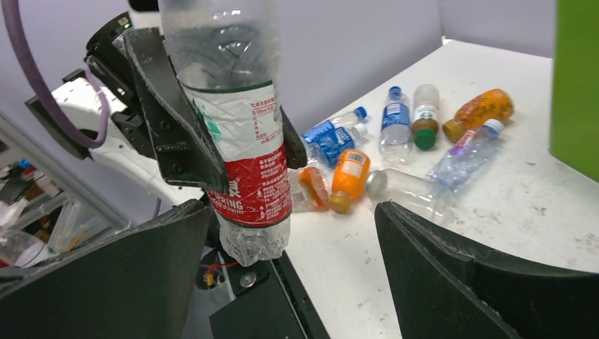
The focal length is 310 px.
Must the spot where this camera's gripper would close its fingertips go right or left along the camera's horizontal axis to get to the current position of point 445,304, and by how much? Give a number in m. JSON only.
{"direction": "right", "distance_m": 0.043}

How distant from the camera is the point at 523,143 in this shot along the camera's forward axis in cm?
52.9

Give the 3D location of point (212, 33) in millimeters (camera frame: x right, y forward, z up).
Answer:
(-37, 134, 60)

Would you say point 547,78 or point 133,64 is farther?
point 547,78

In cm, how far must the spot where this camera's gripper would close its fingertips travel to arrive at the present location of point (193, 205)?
4.5

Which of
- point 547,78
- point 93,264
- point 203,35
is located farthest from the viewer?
point 547,78

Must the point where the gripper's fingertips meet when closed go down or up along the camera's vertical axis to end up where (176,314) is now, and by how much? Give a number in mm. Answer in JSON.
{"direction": "down", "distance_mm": 36}

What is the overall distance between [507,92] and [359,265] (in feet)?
1.598

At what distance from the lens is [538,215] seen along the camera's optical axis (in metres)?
0.431

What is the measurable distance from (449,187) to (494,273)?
0.469 meters

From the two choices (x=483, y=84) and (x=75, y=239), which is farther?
(x=75, y=239)

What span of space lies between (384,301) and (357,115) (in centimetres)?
44.2

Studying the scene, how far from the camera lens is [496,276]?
6.2cm

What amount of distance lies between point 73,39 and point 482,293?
738mm

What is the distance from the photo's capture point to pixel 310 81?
814 millimetres

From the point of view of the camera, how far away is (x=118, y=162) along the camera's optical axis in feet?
1.613

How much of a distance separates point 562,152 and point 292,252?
46.2cm

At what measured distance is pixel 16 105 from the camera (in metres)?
0.574

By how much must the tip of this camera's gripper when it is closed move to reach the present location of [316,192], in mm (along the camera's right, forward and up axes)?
(39, 425, -26)

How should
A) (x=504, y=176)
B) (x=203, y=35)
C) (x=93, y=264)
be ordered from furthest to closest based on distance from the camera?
1. (x=504, y=176)
2. (x=203, y=35)
3. (x=93, y=264)

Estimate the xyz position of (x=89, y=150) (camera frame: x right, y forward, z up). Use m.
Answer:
(-0.340, 0.496, 0.030)

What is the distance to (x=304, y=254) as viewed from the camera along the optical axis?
54.2 cm

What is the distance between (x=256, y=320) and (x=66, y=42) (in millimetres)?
610

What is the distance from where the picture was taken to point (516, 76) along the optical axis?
65.6cm

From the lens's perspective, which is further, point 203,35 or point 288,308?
point 288,308

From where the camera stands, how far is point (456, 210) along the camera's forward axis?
1.604ft

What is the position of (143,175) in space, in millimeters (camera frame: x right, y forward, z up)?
(-249, 492, -10)
